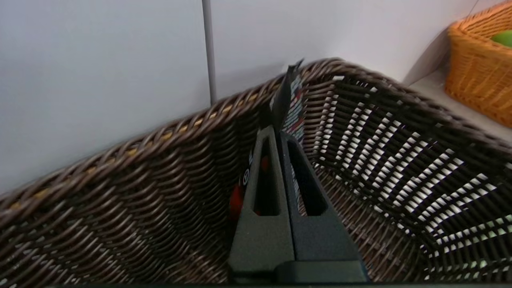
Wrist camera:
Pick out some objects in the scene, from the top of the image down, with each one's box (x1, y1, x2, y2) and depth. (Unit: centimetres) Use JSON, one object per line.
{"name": "orange wicker basket", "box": [446, 1, 512, 127], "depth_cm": 31.8}
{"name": "dark brown wicker basket", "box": [0, 59, 512, 288], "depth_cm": 19.6}

